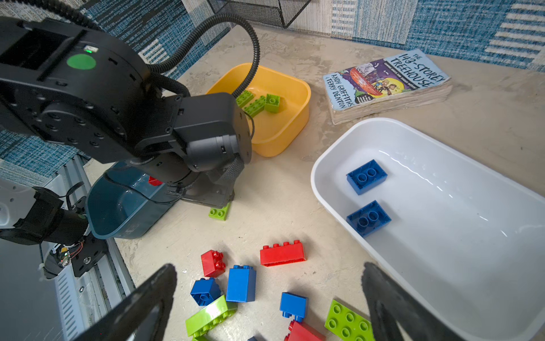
Based on the photo, which is closer to the gripper's fingertips: the red lego seen at (279,255) or the yellow bin seen at (282,87)?
(a) the yellow bin
(b) the red lego
-> b
The red lego seen at (279,255) stays put; if you carried the teal bin seen at (129,223) there, would you move it right or left across the image?
(a) right
(b) left
-> a
